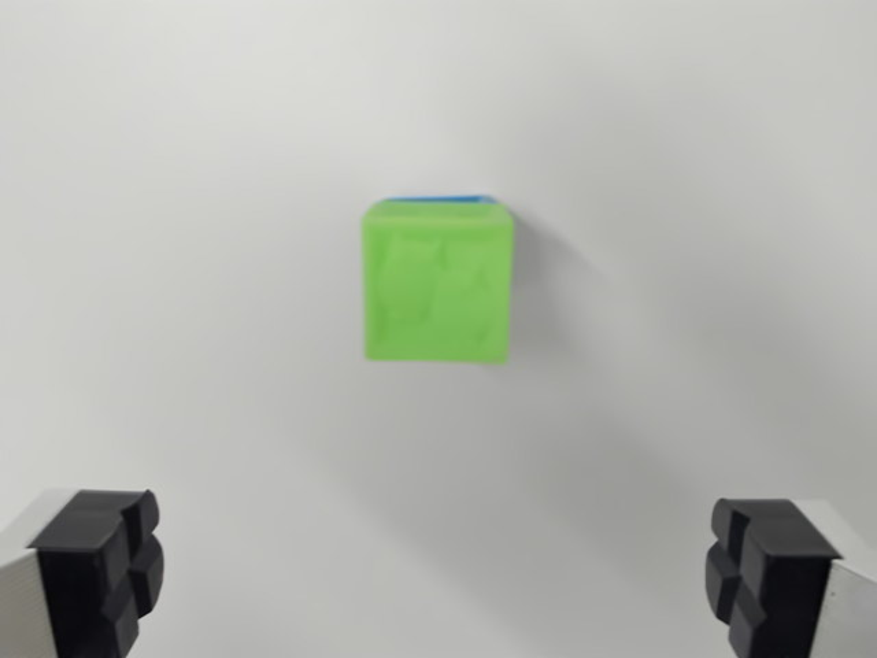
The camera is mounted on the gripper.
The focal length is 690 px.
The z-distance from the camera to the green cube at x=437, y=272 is 25.2 cm.
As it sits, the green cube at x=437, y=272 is 10.4 cm tall.
